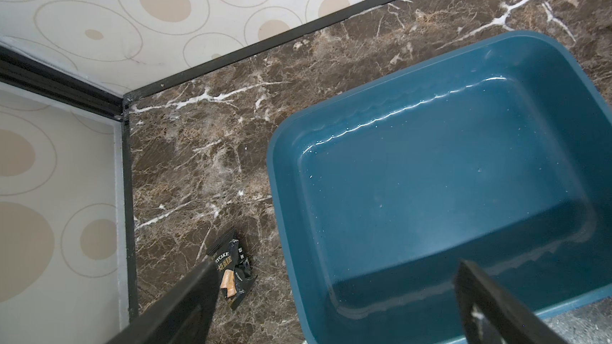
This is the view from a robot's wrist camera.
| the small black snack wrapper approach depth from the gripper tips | 12.7 centimeters |
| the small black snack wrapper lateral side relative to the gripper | left |
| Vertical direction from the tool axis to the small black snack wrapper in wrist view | down |
